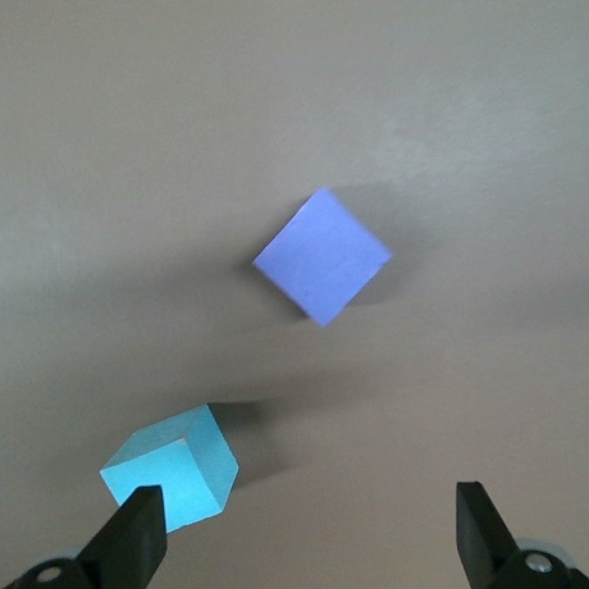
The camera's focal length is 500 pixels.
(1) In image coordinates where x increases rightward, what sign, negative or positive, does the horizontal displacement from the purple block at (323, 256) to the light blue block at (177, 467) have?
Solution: negative
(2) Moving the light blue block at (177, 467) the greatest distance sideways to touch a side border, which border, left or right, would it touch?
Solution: right
